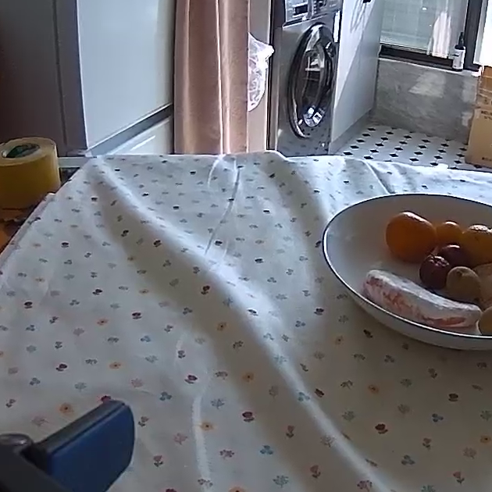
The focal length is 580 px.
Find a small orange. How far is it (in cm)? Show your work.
Position in the image: (410, 234)
Endpoints: (386, 226), (433, 249)
Span in pixels = sqrt((433 - 386)^2 + (249 - 226)^2) = 52 px
Physical span ≈ 4.3 cm
Distance from the camera = focal length * physical span / span in pixels = 580 * 4.3 / 52 = 48.0 cm
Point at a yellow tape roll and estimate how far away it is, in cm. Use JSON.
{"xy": [23, 174], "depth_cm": 52.8}
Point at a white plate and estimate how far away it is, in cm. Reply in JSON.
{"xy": [354, 241], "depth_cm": 47.9}
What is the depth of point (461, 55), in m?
2.80
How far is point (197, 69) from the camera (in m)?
1.31
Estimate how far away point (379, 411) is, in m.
0.35
